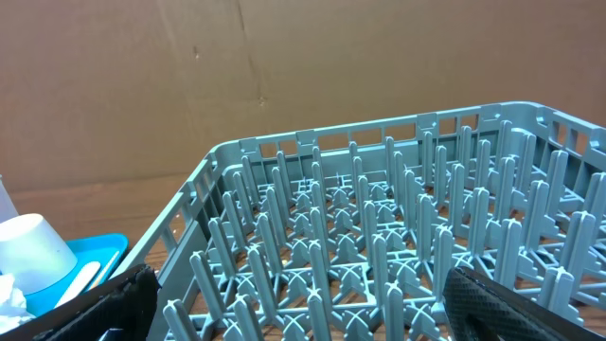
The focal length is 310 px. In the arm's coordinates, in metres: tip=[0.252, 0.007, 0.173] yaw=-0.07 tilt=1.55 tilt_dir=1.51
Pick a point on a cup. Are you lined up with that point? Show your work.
Cup: pixel (39, 259)
Spot straight below the gripper: below the image
Gap right in the image ≈ -0.358 m
Gap up in the image ≈ 0.221 m
Image right, in the arm's axes = (cos(yaw), sin(yaw)) = (cos(-0.07), sin(-0.07)) = (0.998, -0.070)
Image up, in the arm's axes = (-sin(yaw), cos(yaw)) = (0.070, 0.998)
Move = gap right · image right + gap up · image up = -0.358 · (0.998, -0.070) + 0.221 · (0.070, 0.998) = (-0.342, 0.246) m
Target = tip + move = (0.252, 0.007) + (-0.342, 0.246) = (-0.090, 0.253) m
Distance to move = √((-0.342)² + 0.246²) = 0.421 m
Lined up (within 0.02 m)? 0.421 ≥ 0.02, so no
